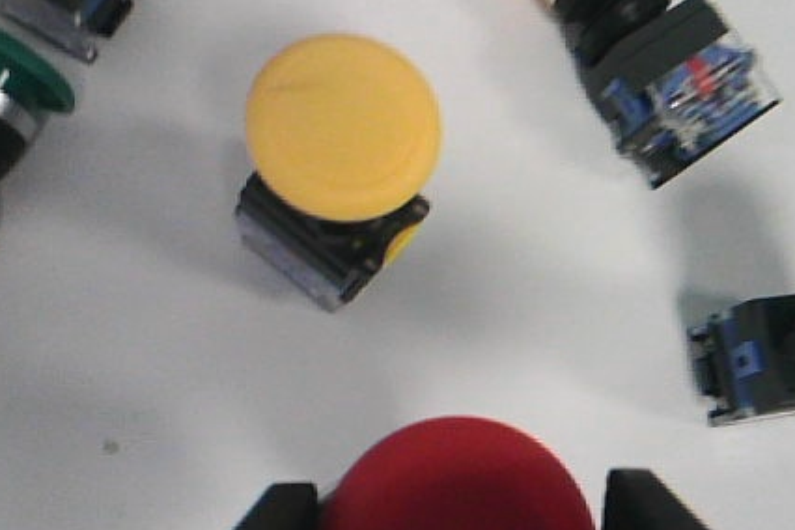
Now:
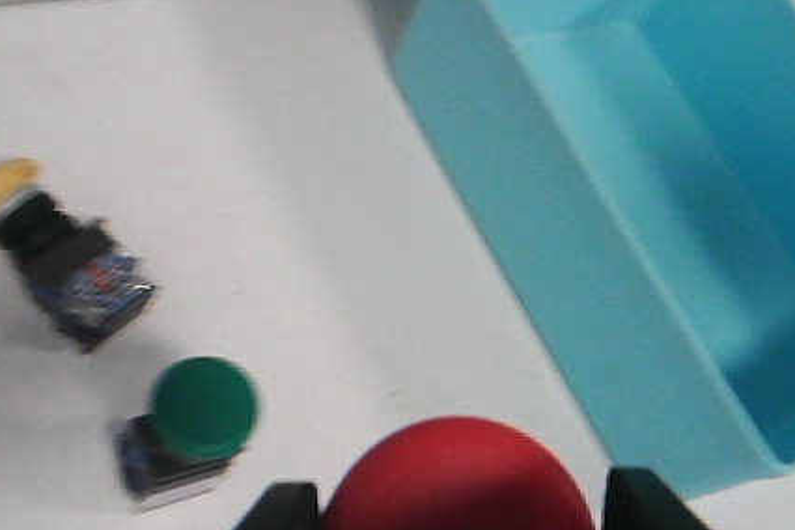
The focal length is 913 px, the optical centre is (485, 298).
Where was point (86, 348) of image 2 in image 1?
[657, 179]
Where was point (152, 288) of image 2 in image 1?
[772, 103]
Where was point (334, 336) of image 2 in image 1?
out of view
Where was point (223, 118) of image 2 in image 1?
out of view
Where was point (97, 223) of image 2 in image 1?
out of view
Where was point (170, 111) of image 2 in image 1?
out of view
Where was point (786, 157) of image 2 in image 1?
out of view
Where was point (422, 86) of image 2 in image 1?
out of view
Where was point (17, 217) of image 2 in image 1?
out of view
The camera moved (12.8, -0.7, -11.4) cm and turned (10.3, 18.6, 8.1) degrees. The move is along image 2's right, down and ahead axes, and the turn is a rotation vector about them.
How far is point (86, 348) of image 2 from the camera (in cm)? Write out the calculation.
In image 1: (657, 179)
Lens distortion: small
With the camera's turn undone = (657, 179) rotated by (-10.3, -18.6, -8.1) degrees = (351, 343)
Disparity in x = 351 - 86 = 265 px
Pixels from centre = 351 - 485 = -134 px
Depth = (focal length * move right - pixels from centre * move ahead) / disparity = (913 * 12.8 - (-134) * (-11.4)) / 265 = (11686.4 - 1527.6) / 265 = 10158.8 / 265 = 38.3 cm
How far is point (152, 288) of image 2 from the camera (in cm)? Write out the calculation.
In image 1: (772, 103)
Lens distortion: small
With the camera's turn undone = (772, 103) rotated by (-10.3, -18.6, -8.1) degrees = (447, 260)
Disparity in x = 447 - 152 = 295 px
Pixels from centre = 447 - 485 = -38 px
Depth = (focal length * move right - pixels from centre * move ahead) / disparity = (913 * 12.8 - (-38) * (-11.4)) / 295 = (11686.4 - 433.2) / 295 = 11253.2 / 295 = 38.1 cm
